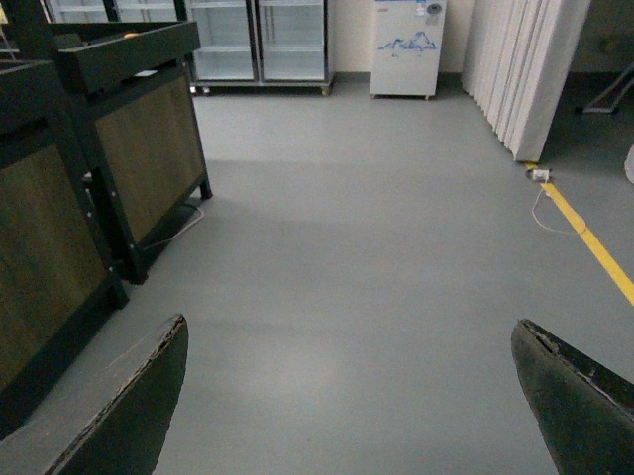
Depth reading at the point at 104,232? Report lengths in inches. Just the number.
47
the point at 59,175 further than 70 in from cam
No.
Which is the more distant of the point at 20,250 and the point at 169,391?
point at 20,250
How far is the point at 59,175 to the point at 169,391? Report lengths in inches. Just the number.
43
What is the depth value of the point at 50,275? Report lengths in inches. Just the number.
37
Give the 3D distance separating the point at 10,187 and the point at 50,275. Report lengths in inches. Just the number.
9
What's the camera depth reading for the point at 16,169? Report lengths in inches. Just the number.
34
Compute the depth of the point at 10,187 in camera coordinates. Report lengths in inches. Just the number.
33
